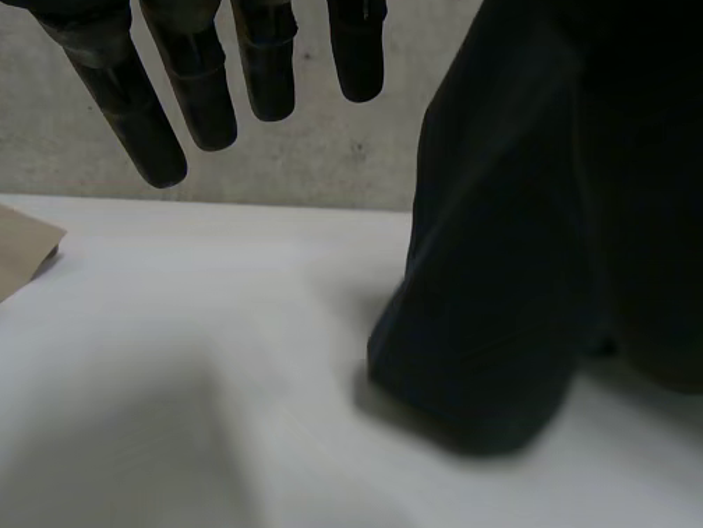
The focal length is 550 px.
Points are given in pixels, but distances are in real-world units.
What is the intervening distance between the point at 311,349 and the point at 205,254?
16.6 centimetres

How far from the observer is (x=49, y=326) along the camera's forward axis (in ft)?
0.861

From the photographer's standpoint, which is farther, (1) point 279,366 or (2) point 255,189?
(2) point 255,189

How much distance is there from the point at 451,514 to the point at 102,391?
0.141m

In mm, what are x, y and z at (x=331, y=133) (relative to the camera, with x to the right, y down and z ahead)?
(-23, -152, 654)

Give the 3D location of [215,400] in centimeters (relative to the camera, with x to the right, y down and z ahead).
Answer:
(-5.5, 5.5, 21.9)

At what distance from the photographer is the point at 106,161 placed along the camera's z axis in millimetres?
570

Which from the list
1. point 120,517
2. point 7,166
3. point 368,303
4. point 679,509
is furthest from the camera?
point 7,166

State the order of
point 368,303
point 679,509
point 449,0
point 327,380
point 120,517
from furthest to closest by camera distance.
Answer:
point 449,0 → point 368,303 → point 327,380 → point 679,509 → point 120,517

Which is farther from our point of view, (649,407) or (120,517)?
(649,407)

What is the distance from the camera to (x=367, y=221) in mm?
628

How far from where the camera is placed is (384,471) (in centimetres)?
18.8

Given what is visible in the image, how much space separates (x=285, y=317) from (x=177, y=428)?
118mm

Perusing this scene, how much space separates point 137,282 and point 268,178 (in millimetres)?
329

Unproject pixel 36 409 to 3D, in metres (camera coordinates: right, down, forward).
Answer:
(-0.114, 0.053, 0.199)

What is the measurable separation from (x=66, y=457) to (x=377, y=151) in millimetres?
562

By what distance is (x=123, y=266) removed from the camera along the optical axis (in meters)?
0.361

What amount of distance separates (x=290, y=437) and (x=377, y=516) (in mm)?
48

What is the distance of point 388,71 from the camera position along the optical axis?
0.660m

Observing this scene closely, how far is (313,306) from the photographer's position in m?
0.333

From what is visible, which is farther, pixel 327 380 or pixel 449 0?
pixel 449 0

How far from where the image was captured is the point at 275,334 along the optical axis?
28.7 cm

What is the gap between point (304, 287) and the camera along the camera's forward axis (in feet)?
1.200
